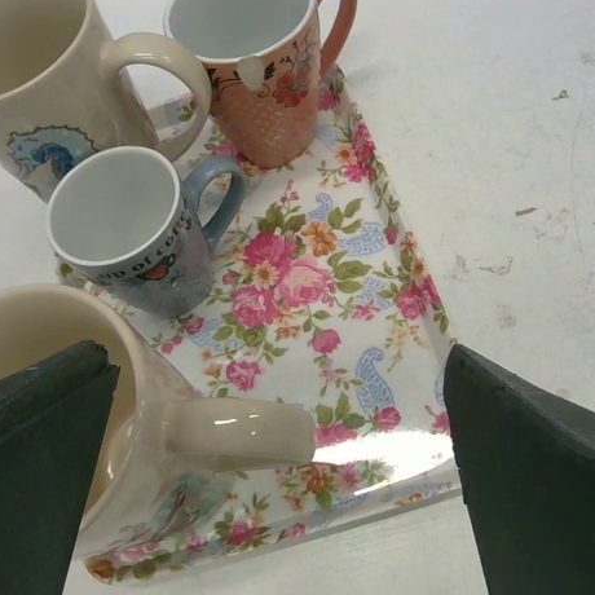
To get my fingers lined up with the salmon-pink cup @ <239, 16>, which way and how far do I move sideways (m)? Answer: left by 0.028 m
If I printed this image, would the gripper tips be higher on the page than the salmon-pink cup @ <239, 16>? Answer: no
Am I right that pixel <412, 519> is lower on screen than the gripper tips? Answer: yes
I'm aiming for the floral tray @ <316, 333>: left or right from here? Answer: right
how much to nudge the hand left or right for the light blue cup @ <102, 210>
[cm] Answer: left by 9.6 cm
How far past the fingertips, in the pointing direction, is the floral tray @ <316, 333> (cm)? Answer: 10.2 cm
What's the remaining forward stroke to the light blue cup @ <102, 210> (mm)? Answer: 136 mm
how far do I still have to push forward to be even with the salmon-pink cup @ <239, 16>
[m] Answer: 0.245 m
